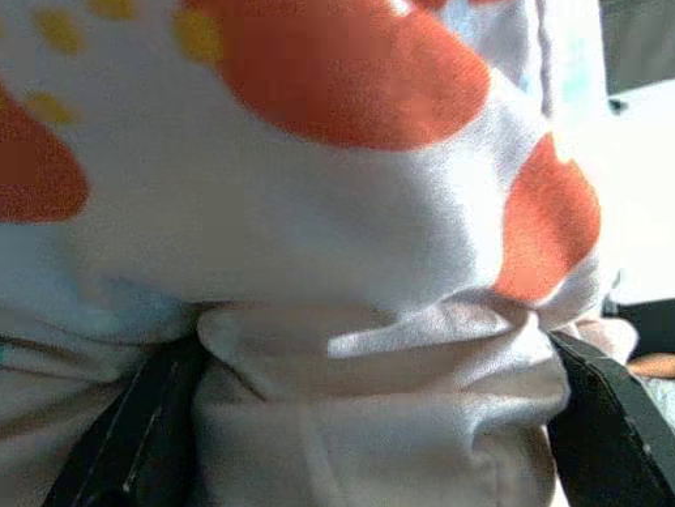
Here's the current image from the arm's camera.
So how far away from us is the spot at pixel (411,165) in this picture? 6.2 cm.
what depth is the spot at pixel (554,111) at 8.2 cm.
Compute the norm of the vector from the spot at pixel (41,399) to the spot at pixel (379,45). 7.5 cm.
camera distance: the spot at pixel (3,452) less than the spot at pixel (379,45)? Answer yes or no. No.
Find the distance between the spot at pixel (3,452) and the spot at pixel (509,246). 8.0 cm.
Depth estimate for the spot at pixel (573,203), please. 8.0 cm.
